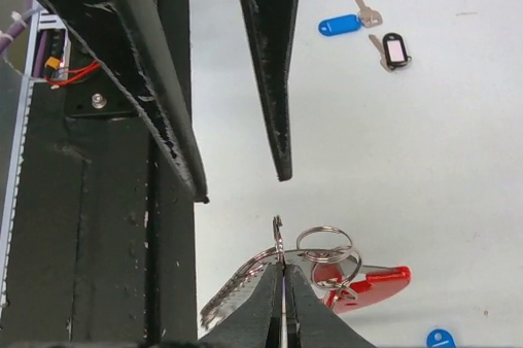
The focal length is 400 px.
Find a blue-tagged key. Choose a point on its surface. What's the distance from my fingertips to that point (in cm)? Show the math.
Where the fingertips would meet: pixel (284, 272), depth: about 14.9 cm
Blue-tagged key: pixel (343, 24), depth: about 43.7 cm
Ahead = object depth - fingertip depth = 43.7 - 14.9 = 28.8 cm
Right of the fingertips: about 6.2 cm
Down from the fingertips: about -23.8 cm
Total distance = sqrt(ahead^2 + right^2 + down^2) = sqrt(28.8^2 + 6.2^2 + (-23.8)^2) = 37.9 cm
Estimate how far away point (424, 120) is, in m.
0.405
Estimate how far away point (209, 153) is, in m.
0.385
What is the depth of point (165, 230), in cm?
36.2
